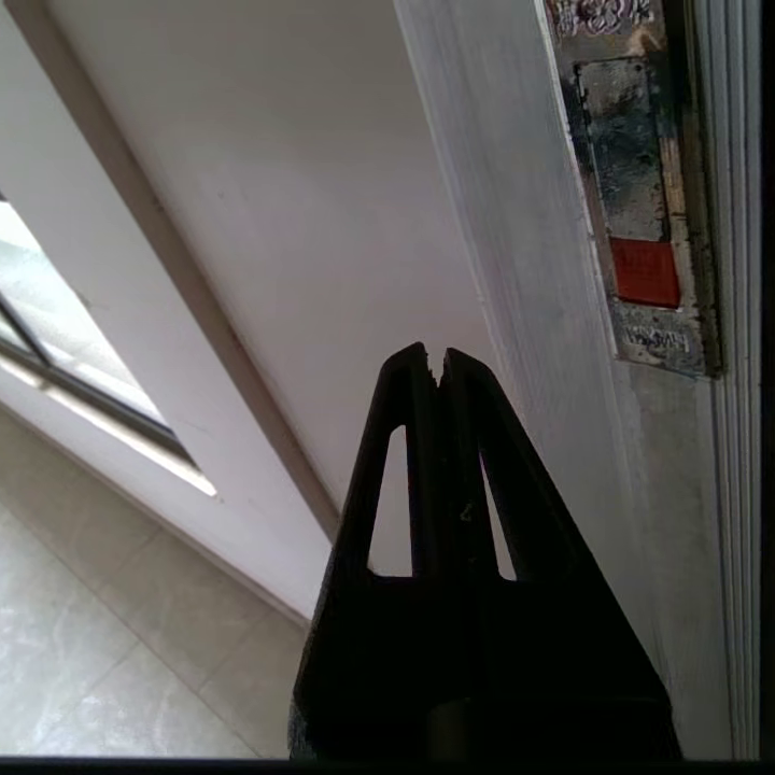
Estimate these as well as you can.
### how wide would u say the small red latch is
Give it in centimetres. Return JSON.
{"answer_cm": 1.1}

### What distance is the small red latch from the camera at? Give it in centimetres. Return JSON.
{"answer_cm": 13.7}

